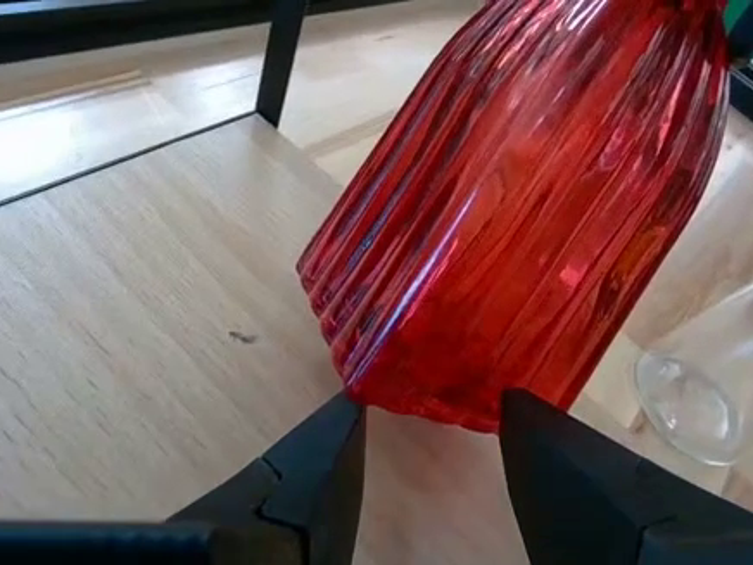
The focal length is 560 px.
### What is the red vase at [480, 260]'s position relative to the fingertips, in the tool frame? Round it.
right by 1 cm, up by 3 cm, back by 0 cm

